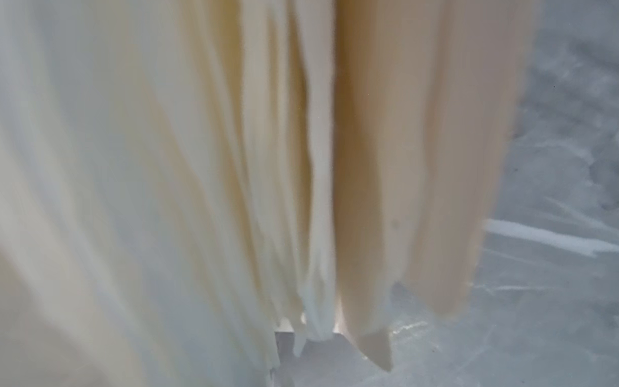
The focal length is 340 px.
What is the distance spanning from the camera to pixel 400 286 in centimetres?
13.1

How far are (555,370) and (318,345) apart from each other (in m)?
0.084

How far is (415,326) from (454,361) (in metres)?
0.018

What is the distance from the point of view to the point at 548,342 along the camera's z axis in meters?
0.134

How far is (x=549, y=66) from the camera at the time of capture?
0.137 meters

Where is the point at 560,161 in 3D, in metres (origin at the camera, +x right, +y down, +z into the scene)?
(0.087, -0.010, 0.136)

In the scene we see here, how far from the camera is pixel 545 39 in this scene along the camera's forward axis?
13.7 cm

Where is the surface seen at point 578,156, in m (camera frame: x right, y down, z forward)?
(0.093, -0.012, 0.137)

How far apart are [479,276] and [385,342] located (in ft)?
0.133

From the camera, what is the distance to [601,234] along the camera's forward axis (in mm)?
136

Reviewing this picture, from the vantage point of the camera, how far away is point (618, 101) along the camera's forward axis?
13.8 centimetres

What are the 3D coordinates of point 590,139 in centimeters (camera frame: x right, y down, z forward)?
(9.7, -1.7, 13.7)

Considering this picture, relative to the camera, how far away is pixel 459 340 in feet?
0.433

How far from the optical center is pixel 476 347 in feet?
0.434

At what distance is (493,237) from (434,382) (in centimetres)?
5.4

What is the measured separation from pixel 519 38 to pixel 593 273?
0.082 meters

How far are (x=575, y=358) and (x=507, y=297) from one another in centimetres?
3.1

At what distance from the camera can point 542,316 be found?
13.4 cm
